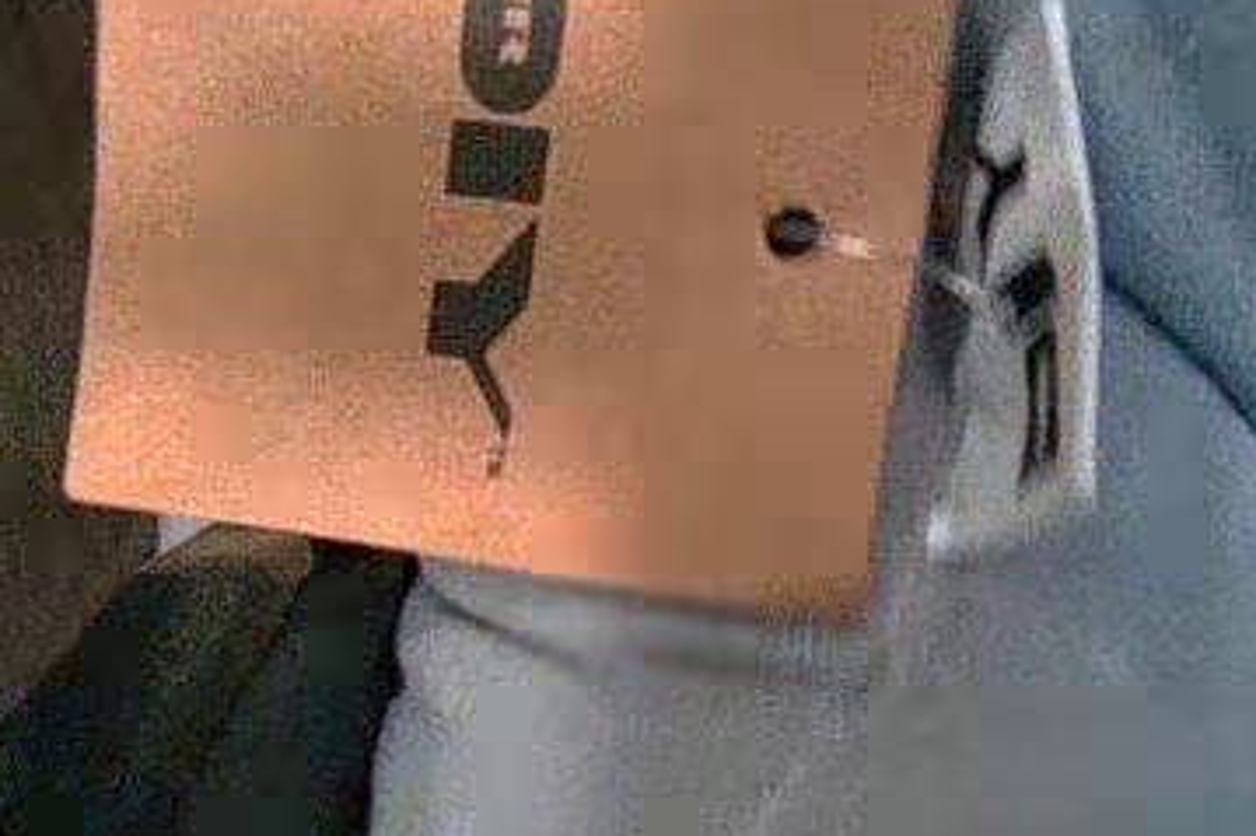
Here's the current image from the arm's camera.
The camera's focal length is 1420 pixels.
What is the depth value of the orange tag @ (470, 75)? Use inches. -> 3.1in
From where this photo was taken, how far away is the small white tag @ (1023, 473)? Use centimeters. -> 8.4cm
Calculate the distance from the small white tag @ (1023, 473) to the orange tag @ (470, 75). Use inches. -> 1.5in
